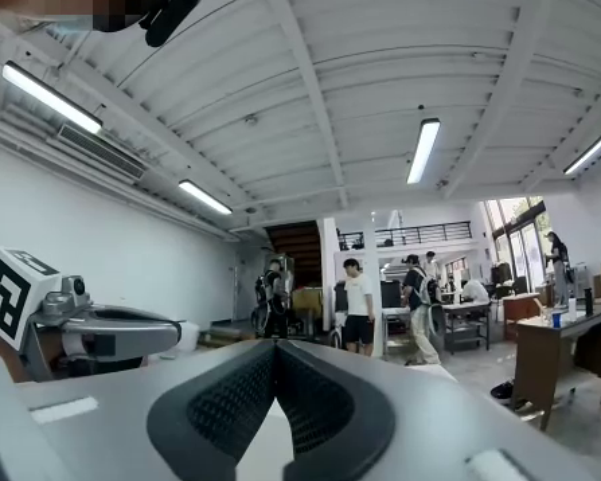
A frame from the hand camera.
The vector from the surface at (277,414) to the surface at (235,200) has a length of 10.9 feet.
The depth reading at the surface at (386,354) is 9.7 feet.
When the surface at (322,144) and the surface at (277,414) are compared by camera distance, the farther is the surface at (322,144).
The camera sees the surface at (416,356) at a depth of 8.8 feet.
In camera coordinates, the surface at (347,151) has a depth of 8.2 feet.
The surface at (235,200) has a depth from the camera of 11.5 feet.
